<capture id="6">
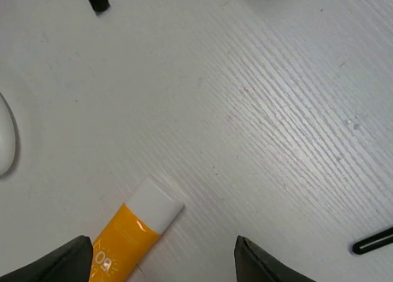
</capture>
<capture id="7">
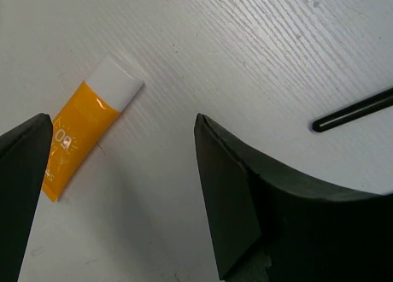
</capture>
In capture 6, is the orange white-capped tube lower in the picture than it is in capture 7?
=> yes
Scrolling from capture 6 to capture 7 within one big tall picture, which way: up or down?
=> down
